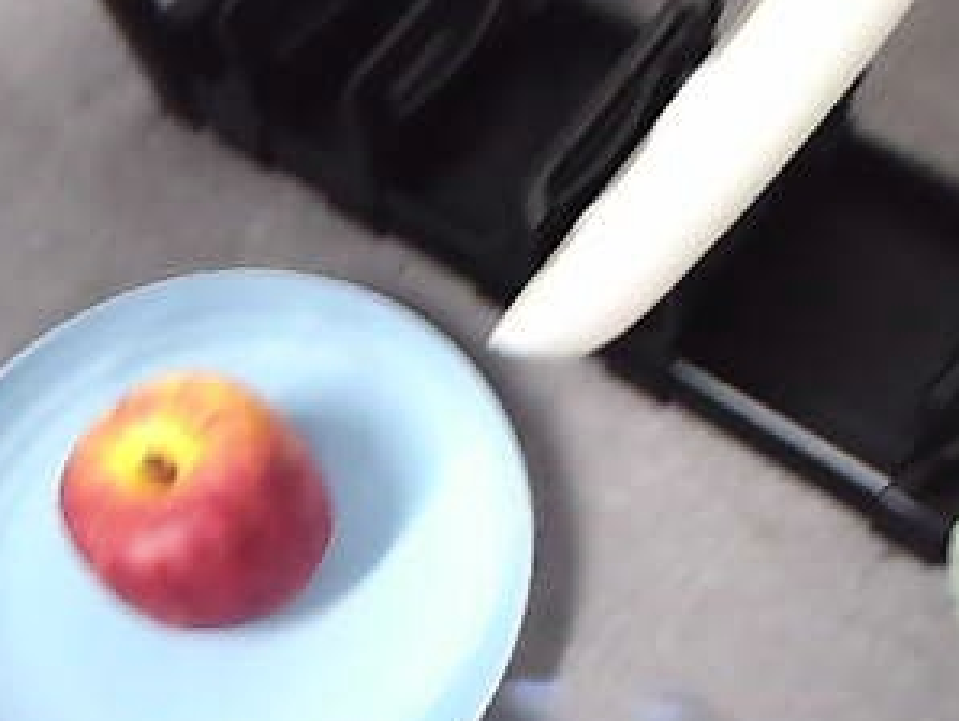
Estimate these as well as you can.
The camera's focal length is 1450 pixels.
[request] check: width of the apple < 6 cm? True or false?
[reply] false
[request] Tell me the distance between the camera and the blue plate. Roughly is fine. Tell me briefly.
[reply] Approximately 43 cm.
